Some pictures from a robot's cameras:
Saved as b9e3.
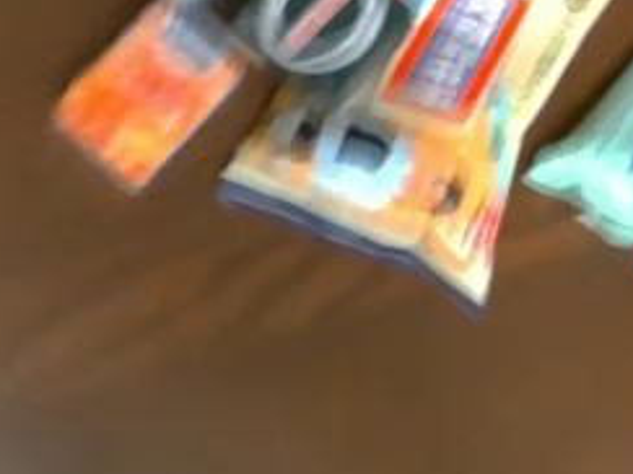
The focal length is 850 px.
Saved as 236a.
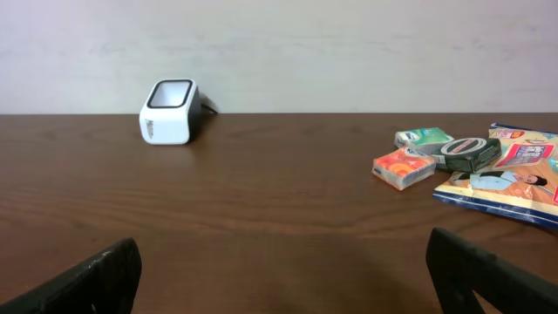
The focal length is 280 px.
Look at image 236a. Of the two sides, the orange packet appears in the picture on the right.
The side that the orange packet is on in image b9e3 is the left.
